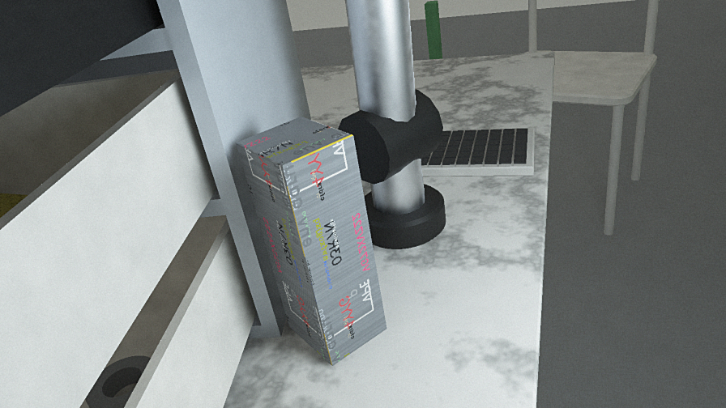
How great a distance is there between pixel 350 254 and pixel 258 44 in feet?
0.784

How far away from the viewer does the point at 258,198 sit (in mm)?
454

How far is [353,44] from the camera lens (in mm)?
538

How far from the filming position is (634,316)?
4.653 feet

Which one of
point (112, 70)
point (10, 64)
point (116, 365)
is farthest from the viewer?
point (112, 70)

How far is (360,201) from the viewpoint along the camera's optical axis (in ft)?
1.452

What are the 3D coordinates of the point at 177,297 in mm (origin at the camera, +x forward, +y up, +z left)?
(571, -97, 194)

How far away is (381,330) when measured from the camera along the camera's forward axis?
0.508 m

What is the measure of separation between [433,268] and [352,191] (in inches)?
7.39

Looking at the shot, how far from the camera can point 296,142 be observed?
42.1 cm

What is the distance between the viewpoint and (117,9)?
13.55 inches

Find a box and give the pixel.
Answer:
[316,233]

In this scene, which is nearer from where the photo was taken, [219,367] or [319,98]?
[219,367]

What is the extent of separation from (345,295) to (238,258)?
0.364 ft

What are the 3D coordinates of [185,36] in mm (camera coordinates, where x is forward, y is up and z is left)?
(387, 118, 125)

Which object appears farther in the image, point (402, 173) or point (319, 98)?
point (319, 98)

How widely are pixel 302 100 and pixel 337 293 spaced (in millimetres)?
332

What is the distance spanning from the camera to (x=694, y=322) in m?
1.371
